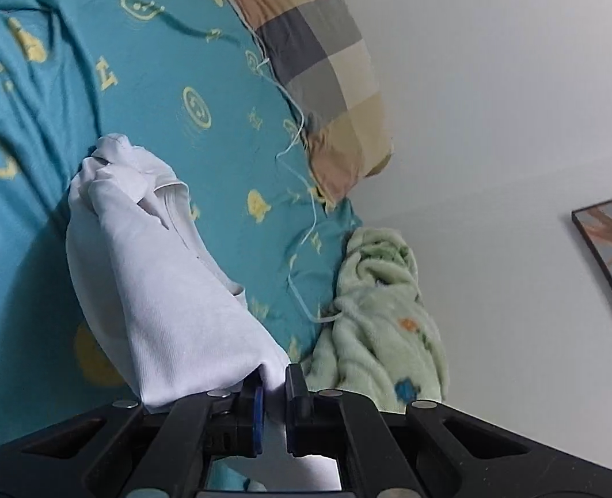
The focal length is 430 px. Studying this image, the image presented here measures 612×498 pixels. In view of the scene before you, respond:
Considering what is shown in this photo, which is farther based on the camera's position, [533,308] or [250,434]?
[533,308]

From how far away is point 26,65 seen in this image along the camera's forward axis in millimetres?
318

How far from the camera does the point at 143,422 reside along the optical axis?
0.284 feet

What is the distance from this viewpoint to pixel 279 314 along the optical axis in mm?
756

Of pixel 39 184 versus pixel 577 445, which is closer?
pixel 39 184

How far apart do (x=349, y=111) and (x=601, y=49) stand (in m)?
1.034

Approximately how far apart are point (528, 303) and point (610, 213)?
0.487 metres

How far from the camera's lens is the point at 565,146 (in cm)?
144.7

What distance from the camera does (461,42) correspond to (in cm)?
128.3

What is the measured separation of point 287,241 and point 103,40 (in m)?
0.531

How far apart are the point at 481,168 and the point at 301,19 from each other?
36.04 inches

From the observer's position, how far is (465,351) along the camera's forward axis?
45.03 inches

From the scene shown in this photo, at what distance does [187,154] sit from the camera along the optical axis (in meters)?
0.579

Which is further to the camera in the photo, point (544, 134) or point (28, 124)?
point (544, 134)

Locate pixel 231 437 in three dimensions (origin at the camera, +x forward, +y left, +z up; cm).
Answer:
(9.6, 1.8, -4.6)

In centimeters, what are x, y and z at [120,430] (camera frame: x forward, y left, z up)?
(7.6, 3.8, -3.7)

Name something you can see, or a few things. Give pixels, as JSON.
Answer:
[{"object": "white garment", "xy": [178, 307]}]

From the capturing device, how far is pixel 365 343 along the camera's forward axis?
2.618 feet
